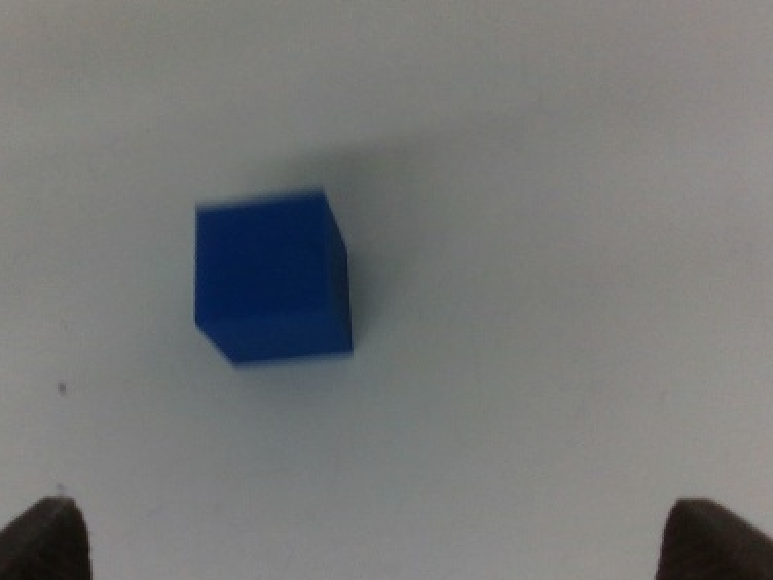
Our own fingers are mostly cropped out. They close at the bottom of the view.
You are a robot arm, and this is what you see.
Query: Estimate the distance between the fingertips and the blue cube. In cm, please. Leave out the unit.
Result: 22.8
